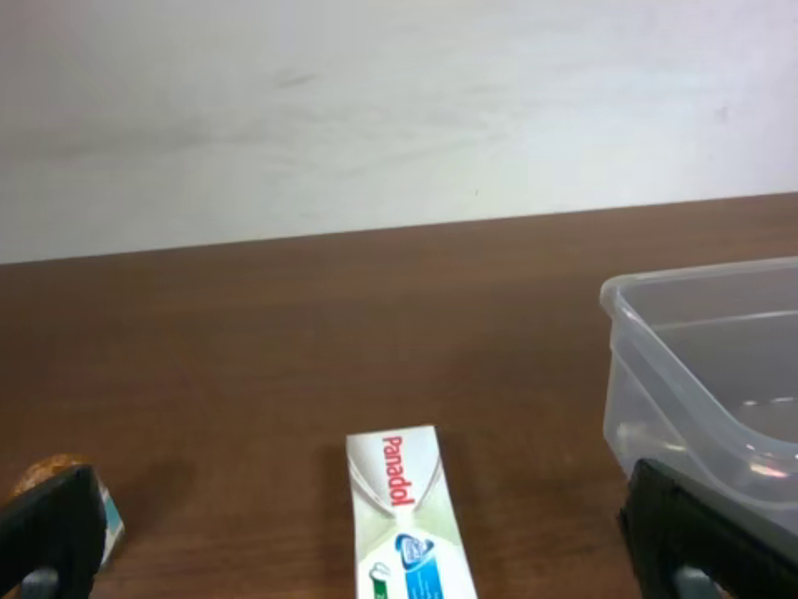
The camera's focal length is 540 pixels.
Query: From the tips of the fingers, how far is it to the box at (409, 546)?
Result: 6.4 inches.
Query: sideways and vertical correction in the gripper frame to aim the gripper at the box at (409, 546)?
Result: Right: 0.7 inches and down: 5.1 inches.
